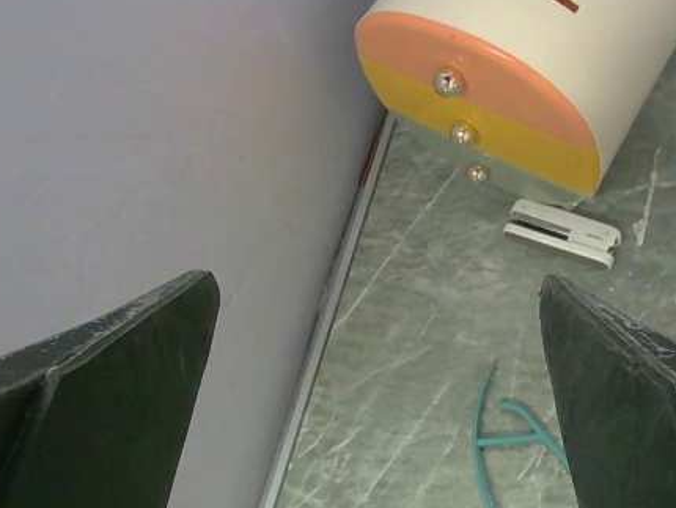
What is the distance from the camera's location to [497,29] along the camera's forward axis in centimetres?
39.2

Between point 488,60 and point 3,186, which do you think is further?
point 488,60

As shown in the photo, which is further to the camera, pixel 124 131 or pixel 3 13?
pixel 124 131

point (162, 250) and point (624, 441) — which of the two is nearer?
point (624, 441)

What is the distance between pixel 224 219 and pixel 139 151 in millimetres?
109

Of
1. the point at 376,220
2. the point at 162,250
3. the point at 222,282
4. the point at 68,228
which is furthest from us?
the point at 376,220

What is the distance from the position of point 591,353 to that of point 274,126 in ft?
1.497

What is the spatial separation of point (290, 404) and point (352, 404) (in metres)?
0.076

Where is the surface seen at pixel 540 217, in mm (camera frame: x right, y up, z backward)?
(193, 34, -571)

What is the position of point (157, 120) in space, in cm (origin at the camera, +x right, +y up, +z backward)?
(-12.0, 9.0, -42.3)

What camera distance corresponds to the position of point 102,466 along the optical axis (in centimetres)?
10.9

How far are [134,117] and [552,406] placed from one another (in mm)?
416

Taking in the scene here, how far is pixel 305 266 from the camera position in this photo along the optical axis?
0.640 m

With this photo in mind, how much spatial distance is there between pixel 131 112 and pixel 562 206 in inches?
15.44

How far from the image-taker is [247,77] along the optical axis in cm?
49.6

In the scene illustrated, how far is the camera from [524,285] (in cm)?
58.4

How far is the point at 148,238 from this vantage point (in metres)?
0.437

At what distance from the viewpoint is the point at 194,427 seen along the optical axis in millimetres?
522

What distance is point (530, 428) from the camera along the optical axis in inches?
21.39

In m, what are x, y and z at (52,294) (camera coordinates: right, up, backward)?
(-0.165, -0.023, -0.378)

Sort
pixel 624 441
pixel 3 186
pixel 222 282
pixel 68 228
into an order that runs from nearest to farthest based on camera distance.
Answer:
pixel 624 441, pixel 3 186, pixel 68 228, pixel 222 282

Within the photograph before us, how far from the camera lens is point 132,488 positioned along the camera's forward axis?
12.0 cm

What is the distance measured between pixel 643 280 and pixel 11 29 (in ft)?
1.704
